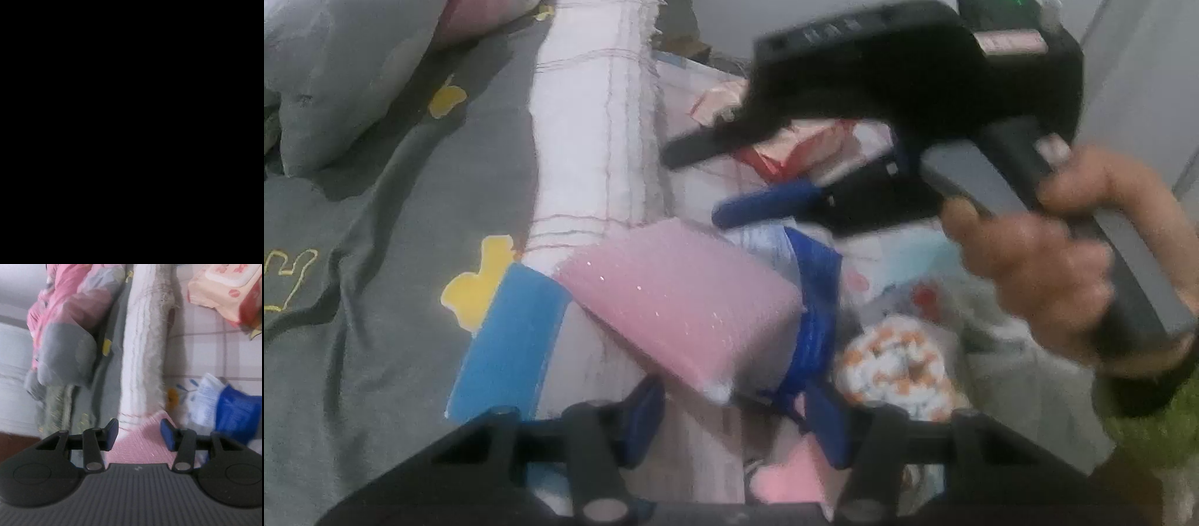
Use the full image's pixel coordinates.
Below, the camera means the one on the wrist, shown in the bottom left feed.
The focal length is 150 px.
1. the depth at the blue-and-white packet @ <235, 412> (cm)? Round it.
13 cm
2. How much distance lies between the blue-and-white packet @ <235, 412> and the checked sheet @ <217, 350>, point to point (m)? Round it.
0.11 m
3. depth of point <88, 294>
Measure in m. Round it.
0.35 m
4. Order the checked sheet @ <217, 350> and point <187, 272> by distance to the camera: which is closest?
The checked sheet @ <217, 350>
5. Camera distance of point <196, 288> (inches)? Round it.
7 in
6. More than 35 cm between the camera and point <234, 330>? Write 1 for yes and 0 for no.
0
